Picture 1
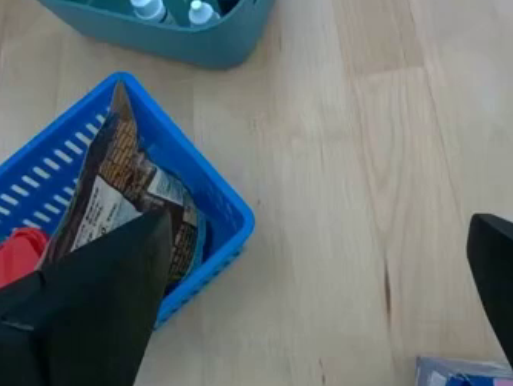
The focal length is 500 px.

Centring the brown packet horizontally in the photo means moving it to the right.
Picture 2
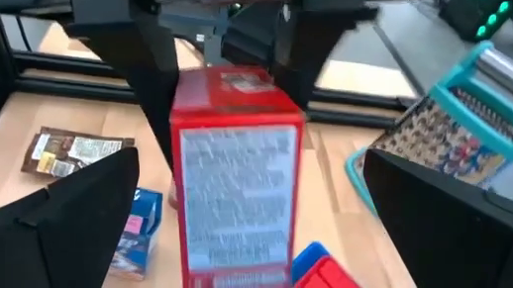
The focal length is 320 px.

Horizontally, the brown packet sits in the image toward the left.
